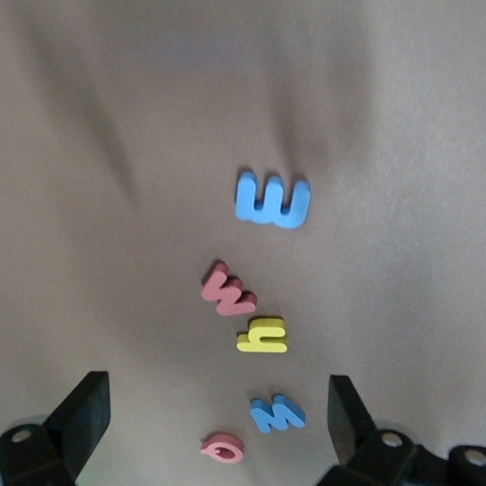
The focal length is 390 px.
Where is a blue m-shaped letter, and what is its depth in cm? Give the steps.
Pixel: (268, 212)
Edge pixels: (236, 194), (307, 206)
Size in pixels = sqrt((307 - 236)^2 + (206 - 194)^2) = 72 px
True size: about 3.6 cm
Distance from the camera = focal length * true size / size in pixels = 390 * 3.6 / 72 = 19.5 cm
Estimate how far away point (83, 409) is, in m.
0.126
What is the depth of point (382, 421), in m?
0.289
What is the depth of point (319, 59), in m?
0.166
